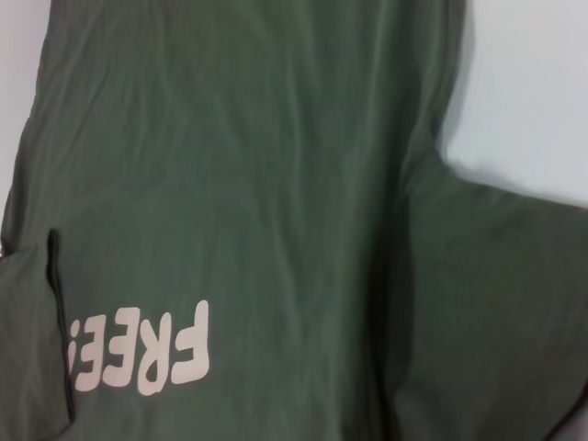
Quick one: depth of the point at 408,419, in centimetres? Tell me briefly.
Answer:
Approximately 22.6 centimetres.
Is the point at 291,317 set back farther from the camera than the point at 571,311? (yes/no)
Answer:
yes
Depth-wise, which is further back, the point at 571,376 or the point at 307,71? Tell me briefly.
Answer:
The point at 307,71, by depth.
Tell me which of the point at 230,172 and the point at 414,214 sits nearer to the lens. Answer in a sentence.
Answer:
Pretty sure it's the point at 414,214.
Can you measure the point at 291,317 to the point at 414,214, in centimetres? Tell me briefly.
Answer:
8.3 centimetres or so.
